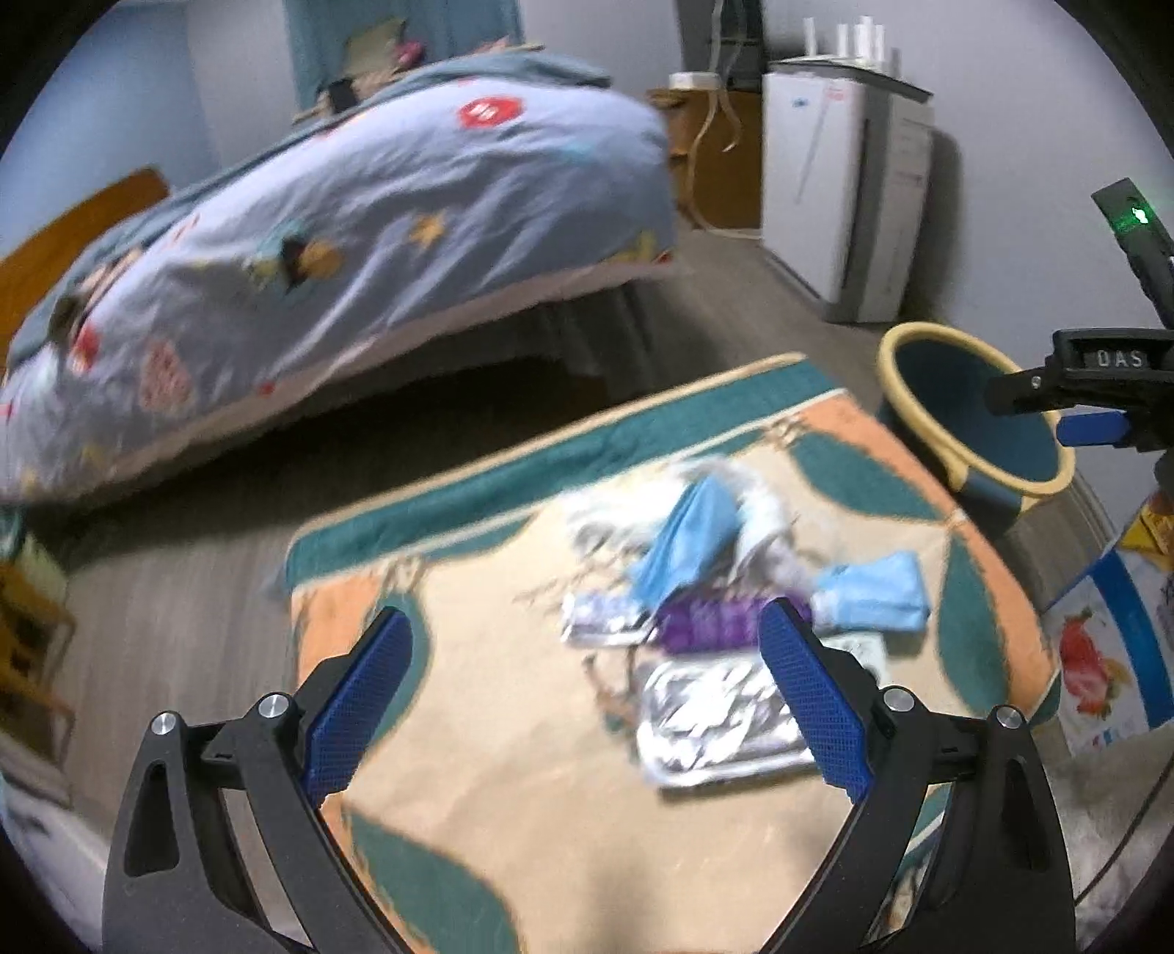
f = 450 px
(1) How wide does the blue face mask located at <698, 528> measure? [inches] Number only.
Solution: 1.5
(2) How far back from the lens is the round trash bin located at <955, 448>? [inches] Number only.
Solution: 11.0
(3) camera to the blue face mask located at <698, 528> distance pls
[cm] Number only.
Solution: 26.0
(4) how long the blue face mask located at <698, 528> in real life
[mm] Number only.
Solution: 86
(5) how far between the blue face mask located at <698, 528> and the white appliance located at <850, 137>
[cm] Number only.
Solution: 85.6
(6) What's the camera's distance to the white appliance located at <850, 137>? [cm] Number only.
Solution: 55.1
